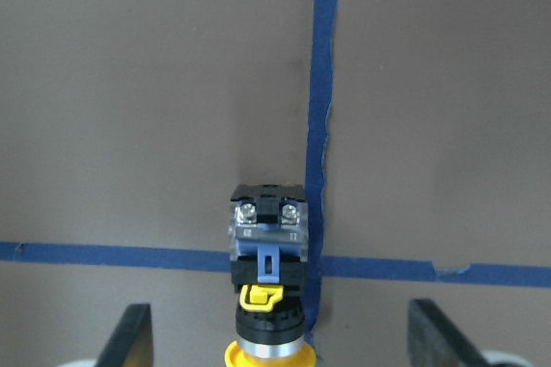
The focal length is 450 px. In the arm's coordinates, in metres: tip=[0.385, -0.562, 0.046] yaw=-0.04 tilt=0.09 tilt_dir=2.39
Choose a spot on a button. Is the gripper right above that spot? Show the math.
Button: pixel (267, 291)
Going straight down, the gripper lands at: (277, 304)
Gap right in the picture ~ -0.004 m
Gap up in the picture ~ 0.004 m
Picture right, in the arm's axes = (cos(yaw), sin(yaw)) = (cos(-0.04), sin(-0.04)) = (0.999, -0.040)
Picture up, in the arm's axes = (-sin(yaw), cos(yaw)) = (0.040, 0.999)
Move = gap right * picture right + gap up * picture up = -0.004 * (0.999, -0.040) + 0.004 * (0.040, 0.999) = (-0.004, 0.004) m
New position = tip + move = (0.385, -0.562) + (-0.004, 0.004) = (0.381, -0.558) m
Length of the move = sqrt((-0.004)**2 + 0.004**2) = 0.006 m
Lined up (within 0.02 m)? 0.006 < 0.02, so yes
